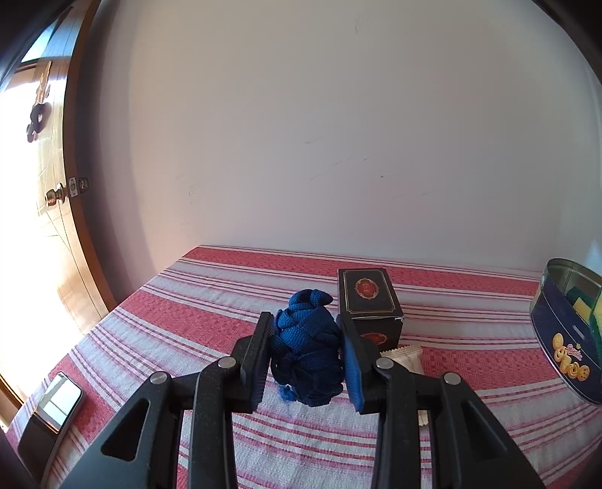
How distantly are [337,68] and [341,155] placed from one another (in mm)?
147

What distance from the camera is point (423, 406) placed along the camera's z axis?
0.200 feet

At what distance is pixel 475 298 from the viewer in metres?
0.256

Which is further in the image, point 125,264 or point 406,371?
point 125,264

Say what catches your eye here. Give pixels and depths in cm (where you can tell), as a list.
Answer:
- red emblem [367, 288]: 21.4 cm
- white sachet [405, 356]: 16.7 cm
- phone [57, 403]
- cookie tin [564, 339]
- wooden door [47, 184]
- red-striped tablecloth [211, 286]: 32.0 cm

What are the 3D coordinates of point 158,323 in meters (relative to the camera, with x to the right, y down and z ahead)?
(-0.182, 0.082, 0.243)

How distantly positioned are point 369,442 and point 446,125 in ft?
1.297

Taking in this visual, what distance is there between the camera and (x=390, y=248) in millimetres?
371

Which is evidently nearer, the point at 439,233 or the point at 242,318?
the point at 242,318

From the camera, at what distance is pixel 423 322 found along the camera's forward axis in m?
0.231

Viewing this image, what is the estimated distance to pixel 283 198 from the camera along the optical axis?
38.2 cm

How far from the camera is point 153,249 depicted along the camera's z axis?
20.86 inches

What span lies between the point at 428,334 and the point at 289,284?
0.193 meters

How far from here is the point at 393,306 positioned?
0.615 ft

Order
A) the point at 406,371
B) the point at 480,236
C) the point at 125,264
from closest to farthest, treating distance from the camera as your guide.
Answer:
the point at 406,371, the point at 480,236, the point at 125,264

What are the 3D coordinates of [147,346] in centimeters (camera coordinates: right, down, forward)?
(-17.7, 9.9, 20.6)

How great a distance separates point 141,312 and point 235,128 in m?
0.331

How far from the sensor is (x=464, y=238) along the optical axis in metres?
0.324
